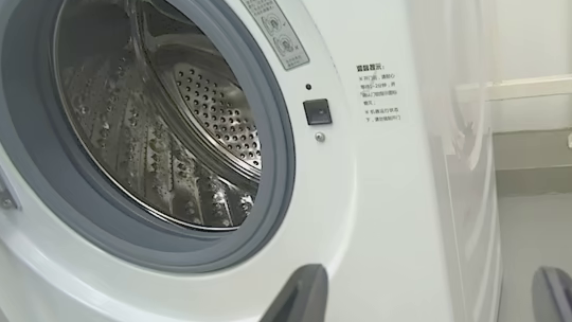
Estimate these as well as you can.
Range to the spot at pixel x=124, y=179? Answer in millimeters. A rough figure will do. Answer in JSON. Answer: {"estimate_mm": 745}
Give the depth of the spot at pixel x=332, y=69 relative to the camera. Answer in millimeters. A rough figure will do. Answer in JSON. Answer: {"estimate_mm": 444}
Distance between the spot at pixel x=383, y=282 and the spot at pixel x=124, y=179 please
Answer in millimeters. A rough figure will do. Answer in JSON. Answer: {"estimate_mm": 402}
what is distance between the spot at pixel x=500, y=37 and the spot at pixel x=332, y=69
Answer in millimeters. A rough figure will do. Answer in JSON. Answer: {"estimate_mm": 974}
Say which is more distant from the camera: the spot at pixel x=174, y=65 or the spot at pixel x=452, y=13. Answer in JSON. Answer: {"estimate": "spot at pixel x=174, y=65"}
